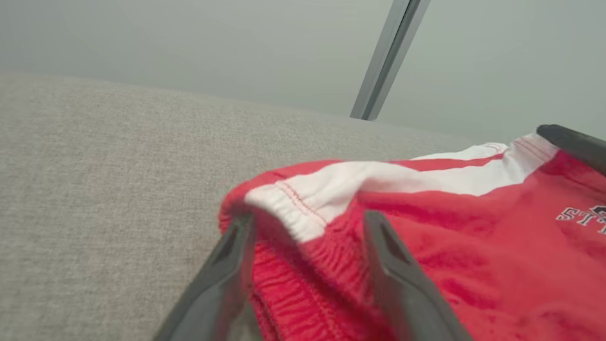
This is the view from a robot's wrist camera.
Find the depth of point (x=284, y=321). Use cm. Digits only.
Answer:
9.4
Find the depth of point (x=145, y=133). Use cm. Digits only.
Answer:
19.5
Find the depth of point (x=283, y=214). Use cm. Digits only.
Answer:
10.2
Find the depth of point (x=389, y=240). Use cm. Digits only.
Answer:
9.2
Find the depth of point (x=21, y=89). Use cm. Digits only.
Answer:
20.7
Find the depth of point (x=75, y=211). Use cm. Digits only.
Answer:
13.0
